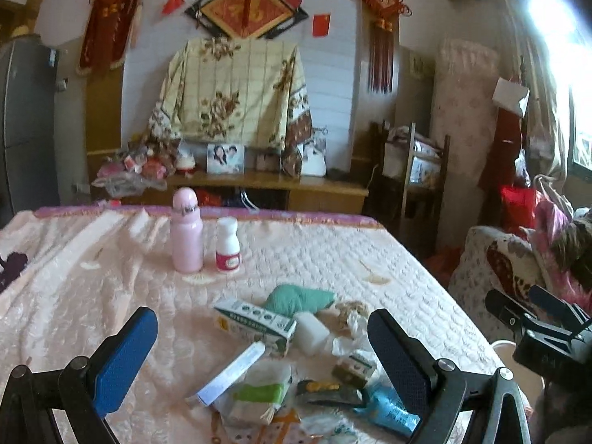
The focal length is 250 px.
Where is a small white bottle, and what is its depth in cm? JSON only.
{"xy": [227, 244], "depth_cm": 49.2}
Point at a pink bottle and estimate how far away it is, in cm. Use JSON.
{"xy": [185, 231], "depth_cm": 46.7}
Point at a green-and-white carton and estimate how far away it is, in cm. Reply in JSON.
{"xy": [254, 323], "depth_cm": 32.9}
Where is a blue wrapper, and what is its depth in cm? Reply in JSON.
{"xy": [386, 411], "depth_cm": 22.4}
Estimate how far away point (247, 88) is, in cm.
141.7
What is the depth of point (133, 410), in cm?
22.3
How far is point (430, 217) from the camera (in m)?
1.449
